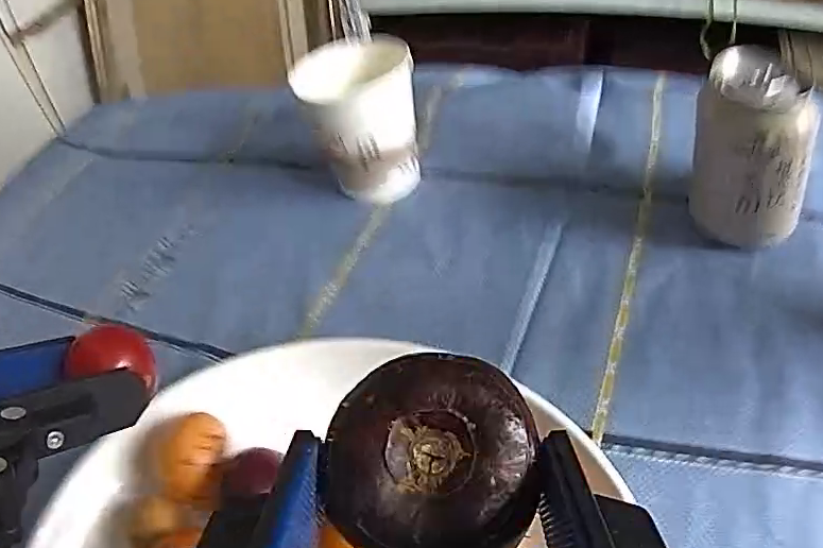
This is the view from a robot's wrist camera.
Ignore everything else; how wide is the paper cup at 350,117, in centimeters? About 5.9 centimeters, judging by the image.
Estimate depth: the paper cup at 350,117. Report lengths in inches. Approximately 14.1 inches.
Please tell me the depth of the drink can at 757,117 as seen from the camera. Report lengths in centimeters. The depth is 27.4 centimeters.
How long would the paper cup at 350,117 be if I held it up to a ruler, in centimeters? close to 10.3 centimeters
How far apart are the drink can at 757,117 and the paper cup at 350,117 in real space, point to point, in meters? 0.216 meters or so.
